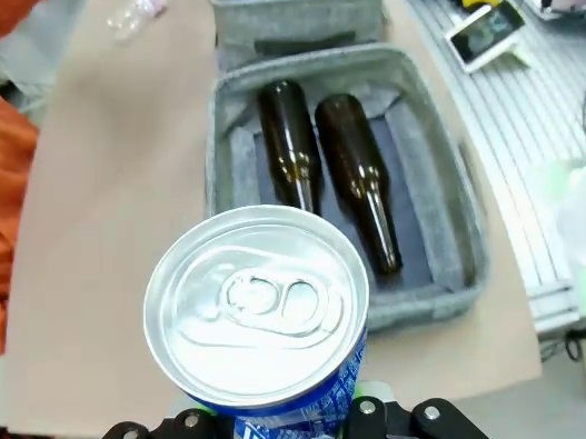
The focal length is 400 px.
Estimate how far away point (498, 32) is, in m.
0.53
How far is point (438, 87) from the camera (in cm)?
43.2
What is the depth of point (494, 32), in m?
0.53
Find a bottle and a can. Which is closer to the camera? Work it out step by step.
Bottle: at (356, 166), depth: about 36.6 cm
Can: at (255, 306), depth: about 10.4 cm
Depths: 10.4 < 36.6
Answer: can
